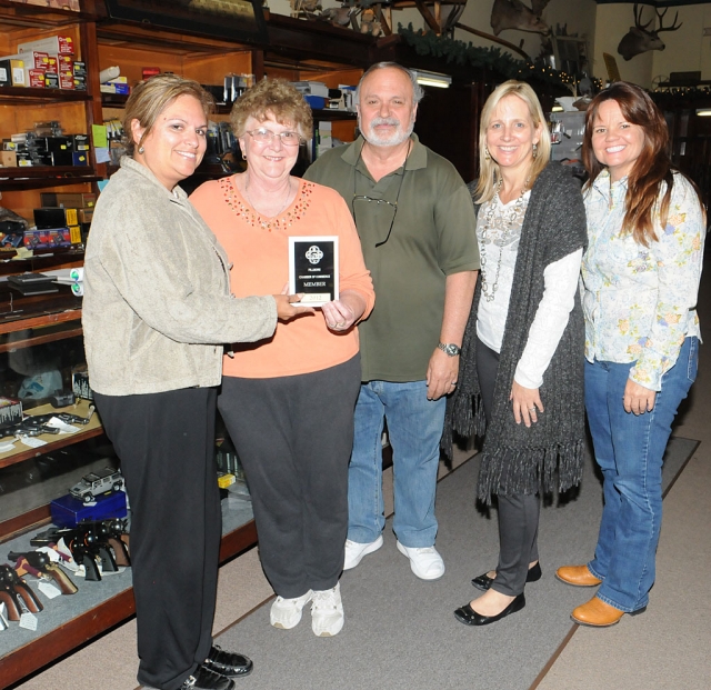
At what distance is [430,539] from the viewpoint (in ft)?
8.86

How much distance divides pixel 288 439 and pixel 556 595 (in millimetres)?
1178

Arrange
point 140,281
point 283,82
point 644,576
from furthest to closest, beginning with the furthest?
point 644,576 > point 283,82 > point 140,281

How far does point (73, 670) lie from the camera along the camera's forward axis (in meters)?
2.20

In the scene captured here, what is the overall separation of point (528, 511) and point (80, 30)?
9.50ft

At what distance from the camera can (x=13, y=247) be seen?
3430mm

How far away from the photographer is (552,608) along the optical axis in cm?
247

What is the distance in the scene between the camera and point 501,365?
216 cm

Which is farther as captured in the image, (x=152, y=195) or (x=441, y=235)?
(x=441, y=235)

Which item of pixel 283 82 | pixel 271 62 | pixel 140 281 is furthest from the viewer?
pixel 271 62

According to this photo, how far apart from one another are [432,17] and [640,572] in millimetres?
4540

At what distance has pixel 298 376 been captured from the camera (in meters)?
2.07

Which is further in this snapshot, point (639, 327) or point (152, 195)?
point (639, 327)

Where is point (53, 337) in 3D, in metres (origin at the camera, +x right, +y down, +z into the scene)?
(-0.93, -0.02, 2.18)

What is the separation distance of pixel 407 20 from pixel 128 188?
558 centimetres

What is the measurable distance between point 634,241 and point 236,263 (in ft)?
3.71

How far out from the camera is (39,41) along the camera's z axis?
335 centimetres

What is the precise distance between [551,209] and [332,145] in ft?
9.62

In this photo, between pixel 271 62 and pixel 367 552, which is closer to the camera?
pixel 367 552

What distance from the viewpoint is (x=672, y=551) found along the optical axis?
286 cm

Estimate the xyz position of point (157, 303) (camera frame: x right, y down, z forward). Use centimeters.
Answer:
(-45, -9, 160)

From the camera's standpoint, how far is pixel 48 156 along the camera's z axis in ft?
11.2

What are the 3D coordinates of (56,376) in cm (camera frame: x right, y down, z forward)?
(-98, 10, 232)
